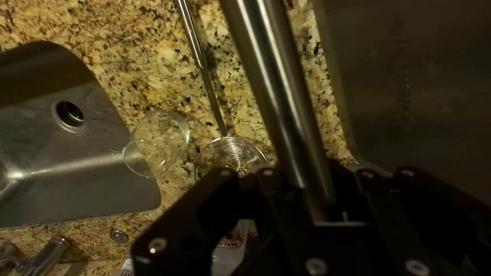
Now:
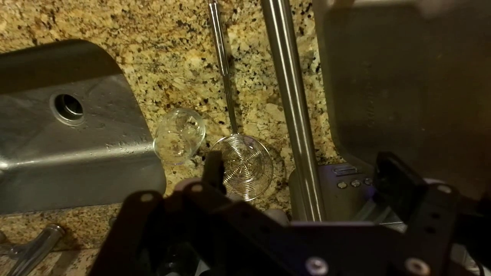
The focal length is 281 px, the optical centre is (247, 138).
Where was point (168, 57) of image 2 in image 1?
[137, 52]
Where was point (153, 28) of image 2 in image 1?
[115, 19]
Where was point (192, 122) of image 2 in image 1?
[176, 126]
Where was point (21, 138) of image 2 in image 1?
[32, 148]
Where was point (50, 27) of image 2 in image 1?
[10, 31]
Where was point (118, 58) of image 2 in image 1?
[85, 58]
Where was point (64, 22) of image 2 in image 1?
[22, 22]
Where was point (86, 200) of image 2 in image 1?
[87, 211]
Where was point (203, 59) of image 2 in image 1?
[177, 51]
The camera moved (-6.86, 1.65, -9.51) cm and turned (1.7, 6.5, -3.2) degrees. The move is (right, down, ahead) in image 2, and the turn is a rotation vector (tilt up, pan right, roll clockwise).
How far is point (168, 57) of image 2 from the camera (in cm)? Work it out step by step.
Match in image 1: (137, 52)
Lens distortion: small
With the camera's turn undone = (137, 52) rotated by (-1.7, -6.5, 3.2) degrees = (105, 50)
Parallax in x = 105 − 168 = -63 px
Pixels from centre = 105 − 247 = -142 px
Depth = (focal length × move right − pixels from centre × move ahead) ÷ parallax = (281 × (-6.86) − (-142) × (-9.51)) ÷ (-63) = (-1927.66 − 1350.42) ÷ (-63) = -3278.08 ÷ (-63) = 52.0 cm
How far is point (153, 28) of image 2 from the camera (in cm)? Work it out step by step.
Match in image 1: (115, 19)
Lens distortion: small
With the camera's turn undone = (115, 19) rotated by (-1.7, -6.5, 3.2) degrees = (83, 13)
Parallax in x = 83 − 153 = -70 px
Pixels from centre = 83 − 247 = -164 px
Depth = (focal length × move right − pixels from centre × move ahead) ÷ parallax = (281 × (-6.86) − (-164) × (-9.51)) ÷ (-70) = (-1927.66 − 1559.64) ÷ (-70) = -3487.3 ÷ (-70) = 49.8 cm
